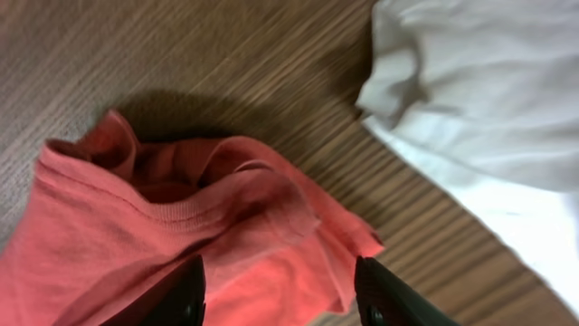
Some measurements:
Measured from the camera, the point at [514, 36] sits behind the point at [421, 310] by 0.047 metres.
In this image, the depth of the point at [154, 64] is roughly 0.119 metres.
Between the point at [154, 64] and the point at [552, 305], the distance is 0.240 metres.
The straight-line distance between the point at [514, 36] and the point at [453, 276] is 0.118 metres.
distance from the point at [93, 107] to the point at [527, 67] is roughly 0.175 metres
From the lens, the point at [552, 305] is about 0.164 metres away.
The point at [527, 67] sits 0.110 metres from the camera.
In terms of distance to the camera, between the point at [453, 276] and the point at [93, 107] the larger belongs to the point at [453, 276].
